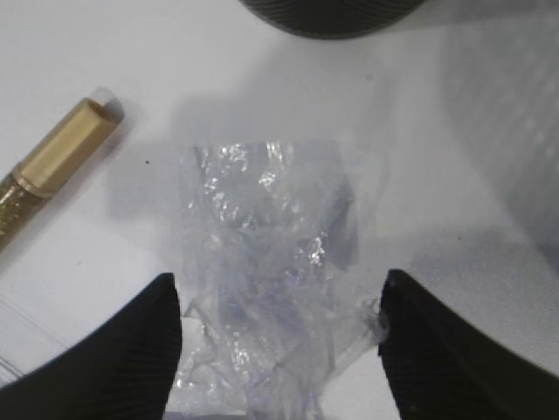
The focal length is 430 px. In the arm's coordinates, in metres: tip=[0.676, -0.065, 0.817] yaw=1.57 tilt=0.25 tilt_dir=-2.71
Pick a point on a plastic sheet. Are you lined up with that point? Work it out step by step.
Plastic sheet: at (274, 319)
Going straight down, the gripper lands at: (282, 258)
Offset right in the picture: about -0.002 m
Offset up in the picture: about -0.021 m
Picture right, in the arm's axes = (cos(yaw), sin(yaw)) = (cos(1.57), sin(1.57)) = (0.001, 1.000)
Picture up, in the arm's axes = (-sin(yaw), cos(yaw)) = (-1.000, 0.001)
Move = offset right * picture right + offset up * picture up = -0.002 * (0.001, 1.000) + (-0.021) * (-1.000, 0.001) = (0.021, -0.002) m
New position = tip + move = (0.676, -0.065) + (0.021, -0.002) = (0.697, -0.067) m
Length of the move = sqrt(0.021^2 + (-0.002)^2) = 0.021 m
Lined up (within 0.02 m)? 0.021 >= 0.02, so no
